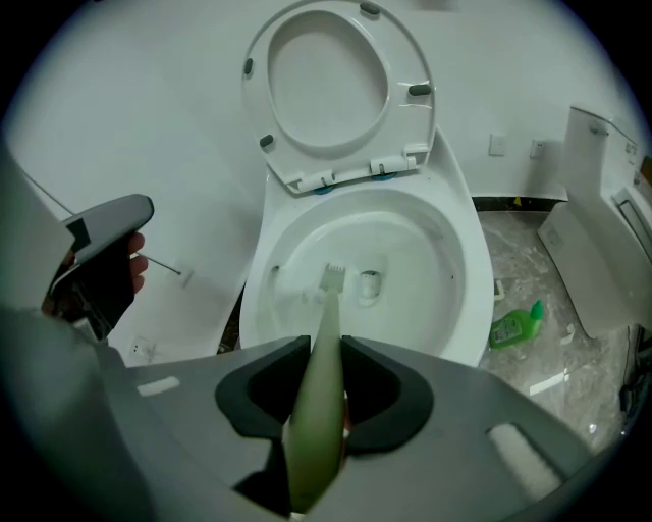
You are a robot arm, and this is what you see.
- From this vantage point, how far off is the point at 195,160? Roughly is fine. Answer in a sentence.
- The camera is separated from the point at 195,160 by 52 centimeters.
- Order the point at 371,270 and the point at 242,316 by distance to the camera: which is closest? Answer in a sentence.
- Of the point at 371,270 and the point at 242,316, the shallower in depth is the point at 242,316.
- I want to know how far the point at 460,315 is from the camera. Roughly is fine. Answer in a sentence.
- In this image, the depth of the point at 460,315 is roughly 12 centimeters.
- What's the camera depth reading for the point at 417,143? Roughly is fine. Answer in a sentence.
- Along the camera's viewing axis, the point at 417,143 is 21 centimeters out.
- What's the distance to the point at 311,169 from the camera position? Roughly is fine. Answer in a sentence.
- From the viewpoint of this photo, the point at 311,169 is 31 centimeters away.
